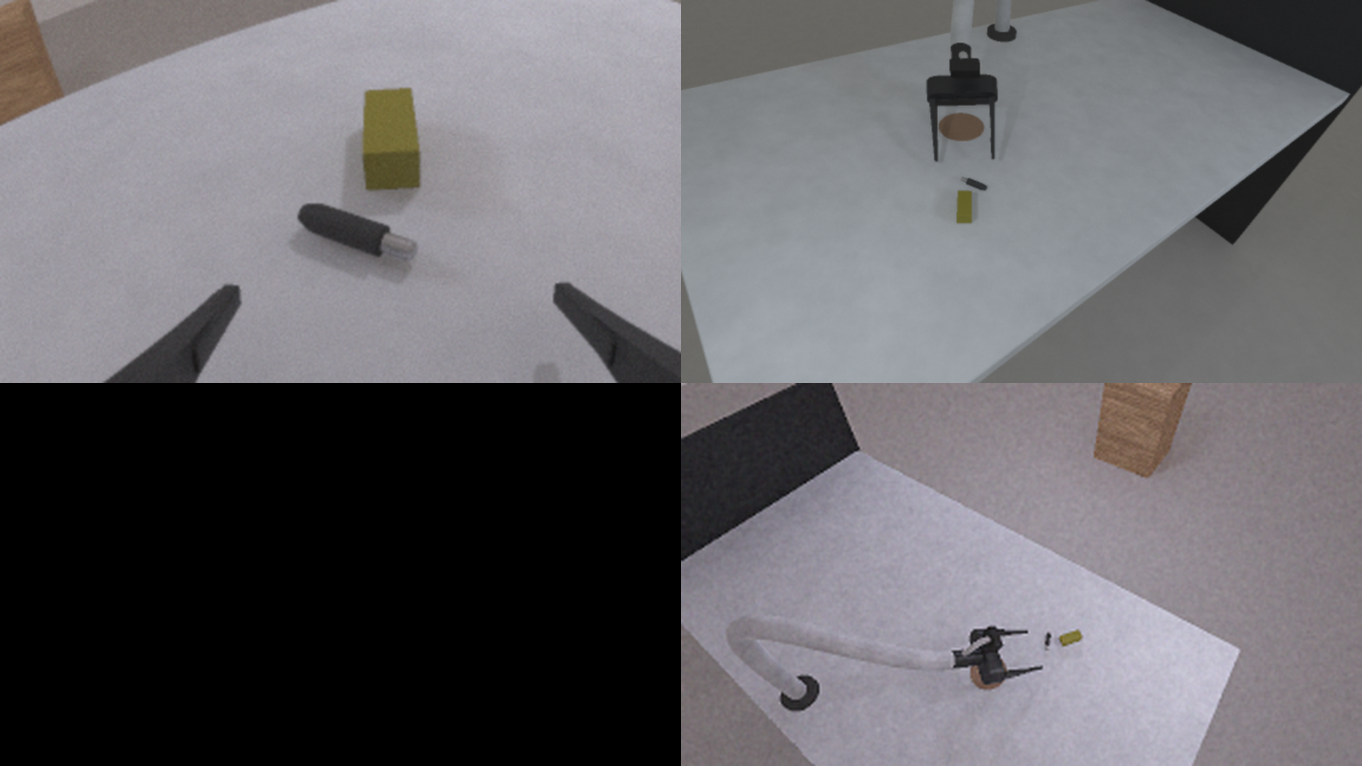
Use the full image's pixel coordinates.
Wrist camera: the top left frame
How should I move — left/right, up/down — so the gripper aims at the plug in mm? left 15 millimetres; up 10 millimetres
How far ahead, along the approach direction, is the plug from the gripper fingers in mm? 42 millimetres
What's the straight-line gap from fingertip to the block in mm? 89 millimetres
